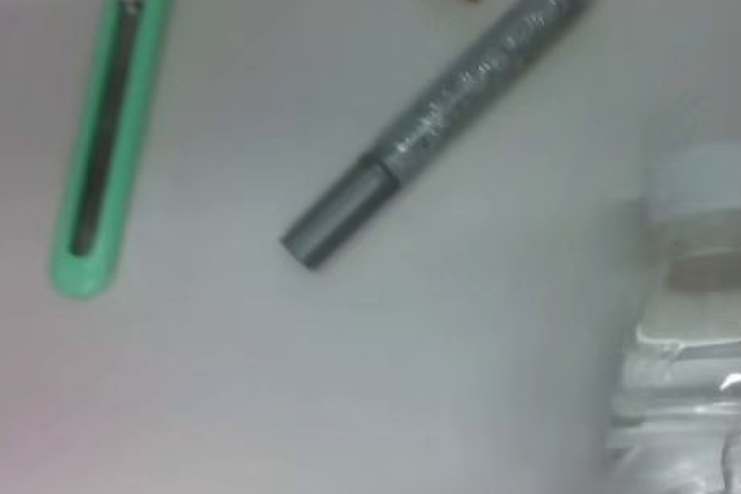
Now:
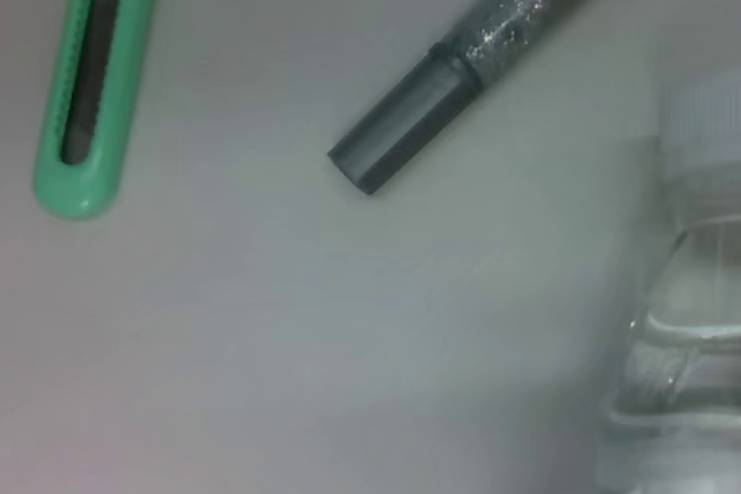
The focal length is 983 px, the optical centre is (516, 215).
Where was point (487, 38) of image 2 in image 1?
[401, 148]
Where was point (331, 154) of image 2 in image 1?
[281, 239]
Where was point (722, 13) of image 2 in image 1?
[583, 125]
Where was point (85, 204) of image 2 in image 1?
[89, 285]
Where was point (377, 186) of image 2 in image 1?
[318, 263]
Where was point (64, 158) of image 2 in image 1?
[74, 251]
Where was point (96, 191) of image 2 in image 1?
[98, 275]
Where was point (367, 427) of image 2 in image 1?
[312, 453]
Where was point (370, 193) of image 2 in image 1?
[313, 268]
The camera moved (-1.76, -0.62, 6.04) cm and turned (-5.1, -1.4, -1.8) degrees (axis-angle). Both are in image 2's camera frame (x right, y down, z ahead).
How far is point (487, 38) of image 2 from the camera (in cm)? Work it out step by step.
In image 1: (401, 148)
Lens distortion: small
Without the rotation = (401, 148) rotated by (5.1, 1.4, 1.8) degrees = (428, 56)
Parallax in x = 428 - 487 = -59 px
Pixels from centre = 428 - 516 = -88 px
Depth = (focal length * move right - pixels from centre * move ahead) / parallax = (983 * (-1.76) - (-88) * 6.04) / (-59) = (-1730.08 - (-531.52)) / (-59) = -1198.56 / (-59) = 20.3 cm
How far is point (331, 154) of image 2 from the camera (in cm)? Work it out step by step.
In image 1: (281, 239)
Lens distortion: small
Without the rotation = (281, 239) rotated by (5.1, 1.4, 1.8) degrees = (307, 145)
Parallax in x = 307 - 331 = -24 px
Pixels from centre = 307 - 516 = -209 px
Depth = (focal length * move right - pixels from centre * move ahead) / parallax = (983 * (-1.76) - (-209) * 6.04) / (-24) = (-1730.08 - (-1262.36)) / (-24) = -467.72 / (-24) = 19.5 cm
